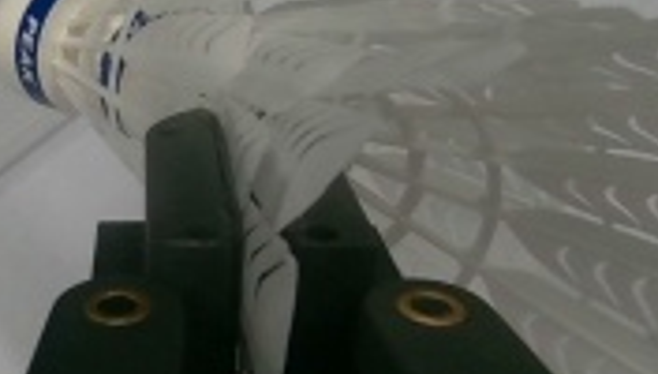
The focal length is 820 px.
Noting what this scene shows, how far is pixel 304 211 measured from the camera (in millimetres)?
89

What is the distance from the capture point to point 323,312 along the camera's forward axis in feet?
0.27

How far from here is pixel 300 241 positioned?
0.08 meters

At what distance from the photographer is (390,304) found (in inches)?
3.05

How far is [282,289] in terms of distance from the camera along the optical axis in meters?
0.08

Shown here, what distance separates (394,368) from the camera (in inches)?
2.76

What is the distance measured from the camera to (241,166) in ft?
0.33

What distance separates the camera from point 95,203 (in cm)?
23.2

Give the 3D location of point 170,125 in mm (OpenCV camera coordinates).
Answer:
(-22, -8, 109)

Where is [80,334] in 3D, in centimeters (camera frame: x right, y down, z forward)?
(-2.1, 1.3, 6.8)

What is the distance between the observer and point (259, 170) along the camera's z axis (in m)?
0.10

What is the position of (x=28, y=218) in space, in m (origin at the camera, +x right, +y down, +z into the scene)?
(-0.089, 0.010, 0.230)
